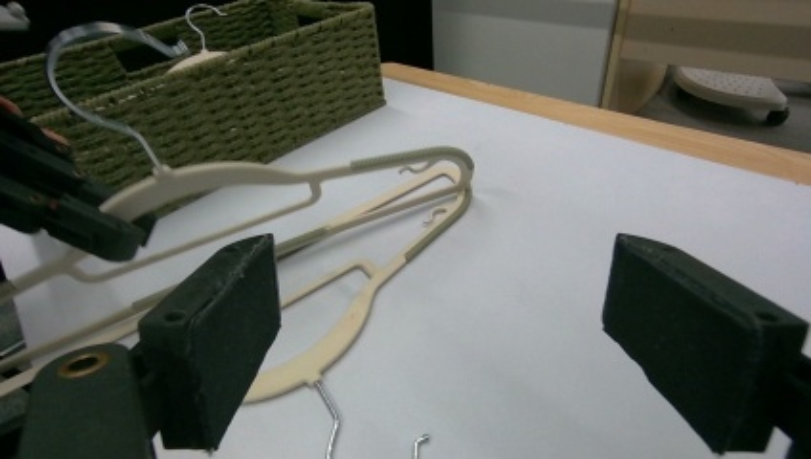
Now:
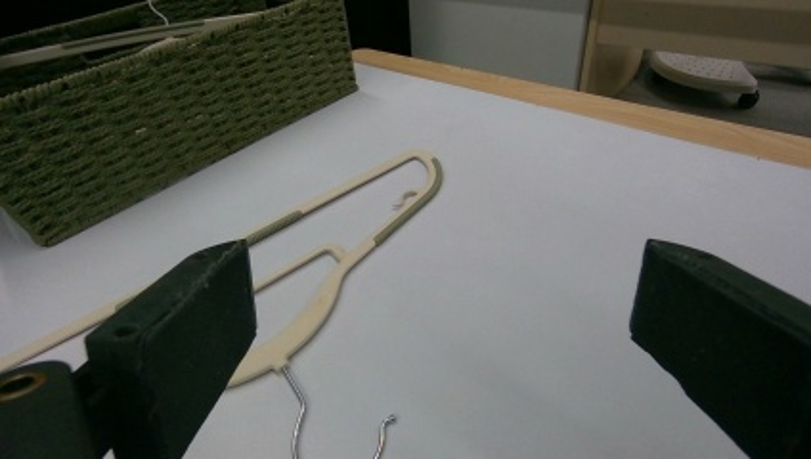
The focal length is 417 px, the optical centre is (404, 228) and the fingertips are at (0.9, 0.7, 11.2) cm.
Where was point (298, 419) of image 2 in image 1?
[332, 433]
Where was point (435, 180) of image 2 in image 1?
[464, 198]
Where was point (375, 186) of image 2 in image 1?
[406, 202]
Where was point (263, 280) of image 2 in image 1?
[294, 293]
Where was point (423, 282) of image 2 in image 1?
[454, 300]
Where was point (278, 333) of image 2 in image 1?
[310, 347]
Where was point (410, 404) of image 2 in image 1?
[438, 418]
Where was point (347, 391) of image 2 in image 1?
[379, 407]
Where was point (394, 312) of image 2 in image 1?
[426, 330]
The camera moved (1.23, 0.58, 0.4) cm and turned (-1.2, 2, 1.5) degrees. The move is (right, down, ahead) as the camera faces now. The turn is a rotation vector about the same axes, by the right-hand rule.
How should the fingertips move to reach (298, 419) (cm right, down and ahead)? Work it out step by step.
Match in image 1: (332, 433)
Lens distortion: small
With the camera's turn undone = (332, 433) rotated by (1.2, -2, -1.5) degrees = (323, 426)
Shift in x = 323 - 298 = 25 px
Pixels from centre = 323 - 404 = -81 px
Depth = (focal length * move right - pixels from centre * move ahead) / shift = (417 * 1.23 - (-81) * 0.4) / 25 = (512.91 - (-32.4)) / 25 = 545.31 / 25 = 21.8 cm
Right of the camera = (x - centre x) * depth / focal length = (298 - 404) * 21.8 / 417 = -5.5 cm
Down from the camera = (y - centre y) * depth / focal length = (419 - 228) * 21.8 / 417 = 10.0 cm
Offset = (right, down, depth) - fingertips = (-5.5, 10.0, 21.8) - (0.9, 0.7, 11.2) = (-6.4, 9.3, 10.6) cm
Between the fingers? no
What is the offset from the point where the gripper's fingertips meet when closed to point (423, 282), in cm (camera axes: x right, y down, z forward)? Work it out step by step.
Match in image 1: (454, 300)
Lens distortion: small
With the camera's turn undone = (454, 300) rotated by (1.2, -2, -1.5) degrees = (441, 290)
Shift in x = 441 - 423 = 18 px
Pixels from centre = 441 - 404 = 37 px
Depth = (focal length * move right - pixels from centre * move ahead) / shift = (417 * 1.23 - 37 * 0.4) / 18 = (512.91 - 14.8) / 18 = 498.11 / 18 = 27.7 cm
Right of the camera = (x - centre x) * depth / focal length = (423 - 404) * 27.7 / 417 = 1.3 cm
Down from the camera = (y - centre y) * depth / focal length = (282 - 228) * 27.7 / 417 = 3.6 cm
Offset = (right, down, depth) - fingertips = (1.3, 3.6, 27.7) - (0.9, 0.7, 11.2) = (0.4, 2.9, 16.5) cm
Between the fingers? no
